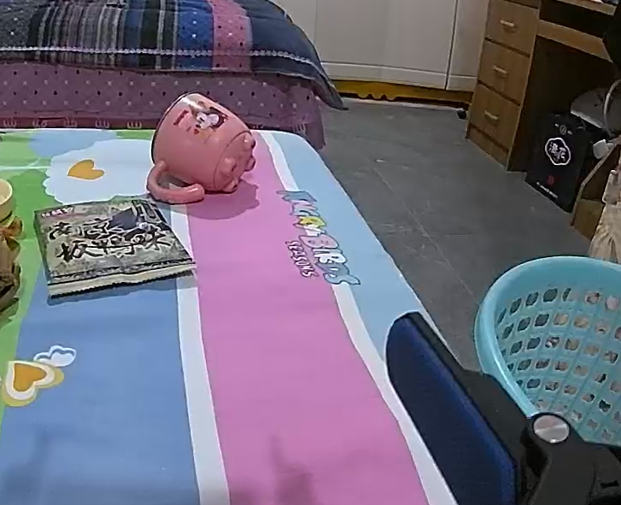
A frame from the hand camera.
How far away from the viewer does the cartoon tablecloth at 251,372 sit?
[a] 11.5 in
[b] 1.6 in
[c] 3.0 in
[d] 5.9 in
a

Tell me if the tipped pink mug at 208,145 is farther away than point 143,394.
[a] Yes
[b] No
a

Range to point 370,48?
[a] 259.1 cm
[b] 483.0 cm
a

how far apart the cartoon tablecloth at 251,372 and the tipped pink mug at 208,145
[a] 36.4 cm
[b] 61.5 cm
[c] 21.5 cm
c

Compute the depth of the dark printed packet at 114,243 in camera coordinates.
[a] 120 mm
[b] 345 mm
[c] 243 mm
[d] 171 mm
b

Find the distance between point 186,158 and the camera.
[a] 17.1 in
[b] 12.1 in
a

